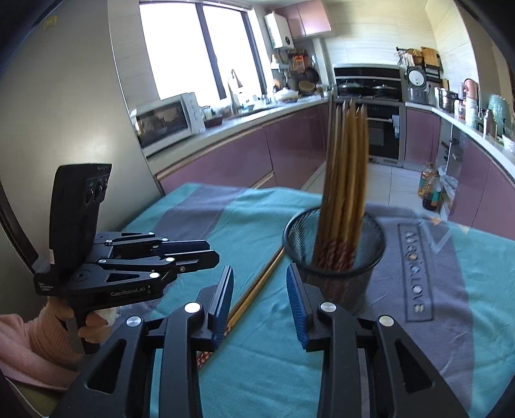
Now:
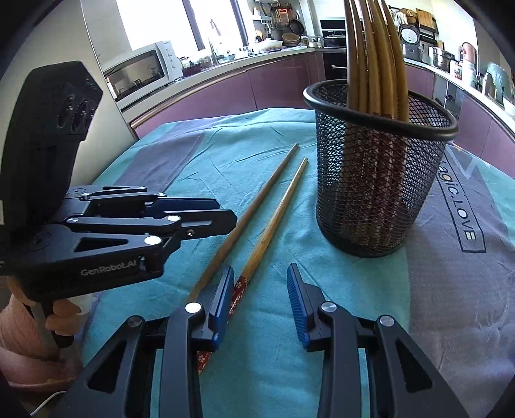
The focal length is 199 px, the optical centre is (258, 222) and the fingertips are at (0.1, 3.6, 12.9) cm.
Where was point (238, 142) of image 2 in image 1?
[248, 223]
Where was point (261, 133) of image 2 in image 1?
[267, 217]
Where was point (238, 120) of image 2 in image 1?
[251, 199]
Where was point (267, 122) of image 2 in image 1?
[272, 206]
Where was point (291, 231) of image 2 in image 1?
[276, 304]
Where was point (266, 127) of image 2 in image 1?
[271, 211]
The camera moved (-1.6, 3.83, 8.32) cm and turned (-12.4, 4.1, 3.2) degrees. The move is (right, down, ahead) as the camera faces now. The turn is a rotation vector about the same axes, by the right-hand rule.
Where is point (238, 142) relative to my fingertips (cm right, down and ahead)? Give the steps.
In image 1: (248, 223)
Lens distortion: too large to triangulate
Estimated depth ≈ 25.0 cm
Right of the camera ≈ -2.7 cm
Down from the camera ≈ -10.7 cm
From the fingertips = (right, down, depth) - fingertips = (-2.7, -10.7, 25.0) - (0.1, 3.6, 12.9) = (-2.8, -14.3, 12.1) cm
Would closing now pinch that exact spot? no
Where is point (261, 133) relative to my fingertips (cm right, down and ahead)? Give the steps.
In image 1: (267, 217)
Lens distortion: too large to triangulate
Estimated depth ≈ 24.6 cm
Right of the camera ≈ 0.4 cm
Down from the camera ≈ -11.9 cm
From the fingertips = (right, down, depth) - fingertips = (0.4, -11.9, 24.6) - (0.1, 3.6, 12.9) = (0.3, -15.5, 11.7) cm
Would closing now pinch that exact spot? no
